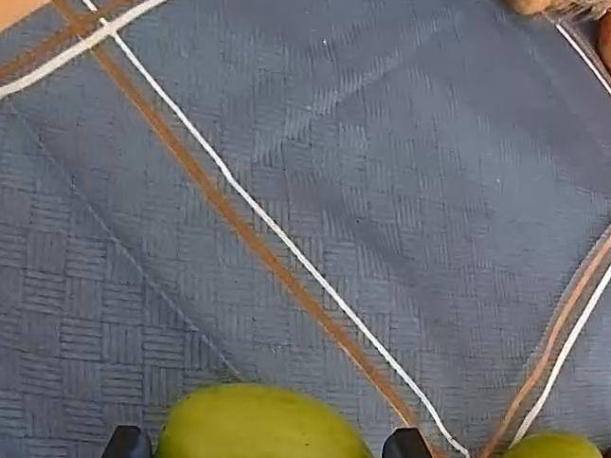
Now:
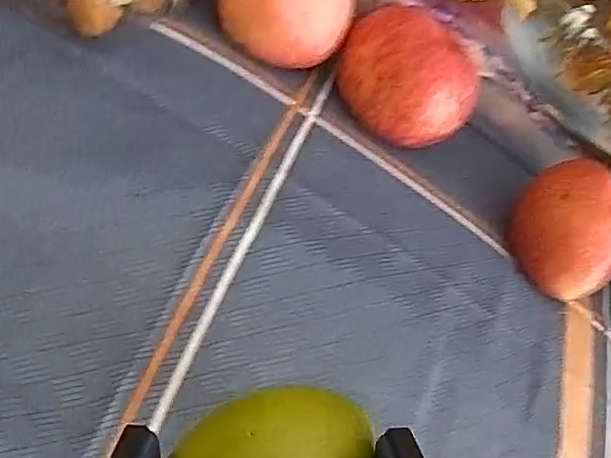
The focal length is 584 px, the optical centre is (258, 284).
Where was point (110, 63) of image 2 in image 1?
[531, 44]
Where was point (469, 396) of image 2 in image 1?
out of view
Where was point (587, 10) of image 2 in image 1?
out of view
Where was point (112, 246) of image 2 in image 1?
[536, 219]
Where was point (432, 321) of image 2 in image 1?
out of view
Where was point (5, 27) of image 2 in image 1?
out of view
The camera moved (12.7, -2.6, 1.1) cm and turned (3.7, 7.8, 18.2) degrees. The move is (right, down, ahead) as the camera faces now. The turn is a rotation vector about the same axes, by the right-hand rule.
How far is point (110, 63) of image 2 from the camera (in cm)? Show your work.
Same point in image 1: (531, 44)
Lens distortion: too large to triangulate
Depth: about 25.3 cm
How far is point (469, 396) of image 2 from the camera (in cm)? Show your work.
Same point in image 1: out of view, so can't triangulate
Depth: about 25.4 cm
